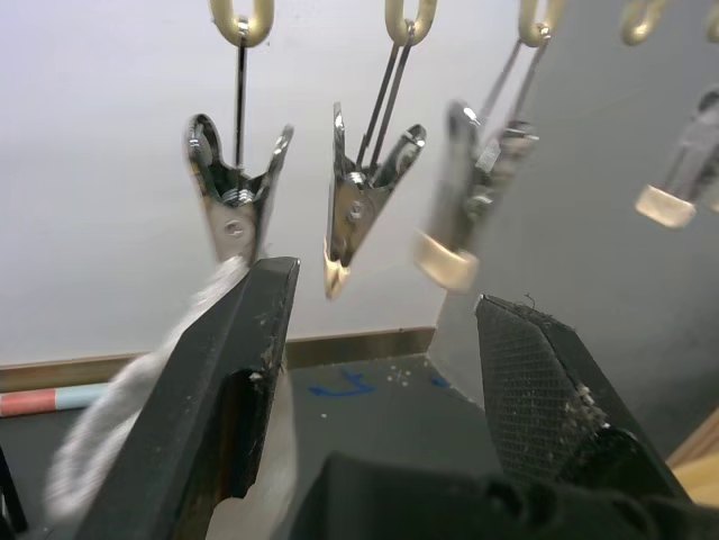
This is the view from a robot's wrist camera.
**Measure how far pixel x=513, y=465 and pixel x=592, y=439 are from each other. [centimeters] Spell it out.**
two centimetres

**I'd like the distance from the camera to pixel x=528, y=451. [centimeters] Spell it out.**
eight centimetres

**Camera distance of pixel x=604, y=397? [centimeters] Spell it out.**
seven centimetres

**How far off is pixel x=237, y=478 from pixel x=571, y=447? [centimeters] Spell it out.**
five centimetres

